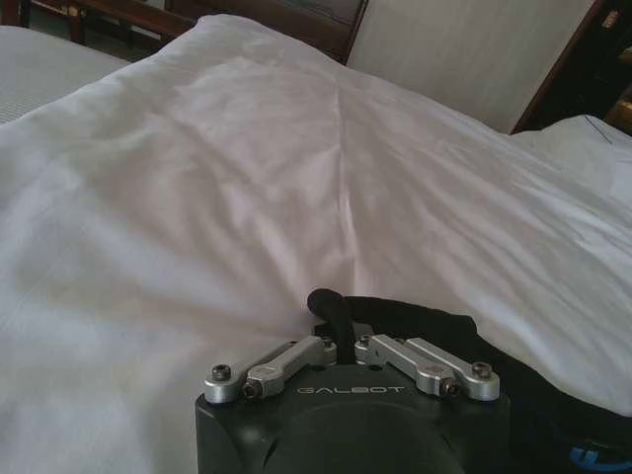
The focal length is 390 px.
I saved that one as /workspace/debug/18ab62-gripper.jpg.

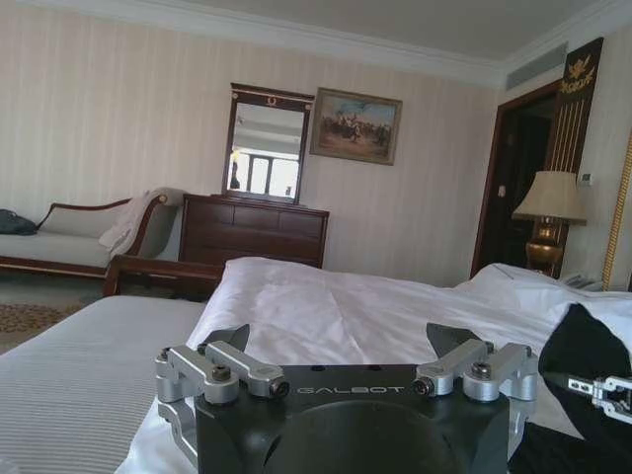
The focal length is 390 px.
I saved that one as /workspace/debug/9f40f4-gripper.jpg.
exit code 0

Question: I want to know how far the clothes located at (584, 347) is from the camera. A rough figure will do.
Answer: approximately 445 millimeters

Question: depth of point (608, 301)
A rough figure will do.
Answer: approximately 1101 millimeters

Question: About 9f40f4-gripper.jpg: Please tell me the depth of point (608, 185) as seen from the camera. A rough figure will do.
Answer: approximately 2381 millimeters

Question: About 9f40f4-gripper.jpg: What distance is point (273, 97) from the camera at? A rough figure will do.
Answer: approximately 3437 millimeters

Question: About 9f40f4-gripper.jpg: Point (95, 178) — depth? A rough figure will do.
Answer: approximately 3407 millimeters

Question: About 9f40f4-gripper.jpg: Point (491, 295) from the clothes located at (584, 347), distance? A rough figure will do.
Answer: approximately 1229 millimeters

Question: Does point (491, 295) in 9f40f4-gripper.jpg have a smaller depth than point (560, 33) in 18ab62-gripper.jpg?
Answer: yes

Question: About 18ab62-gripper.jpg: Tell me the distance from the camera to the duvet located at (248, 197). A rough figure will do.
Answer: approximately 316 millimeters

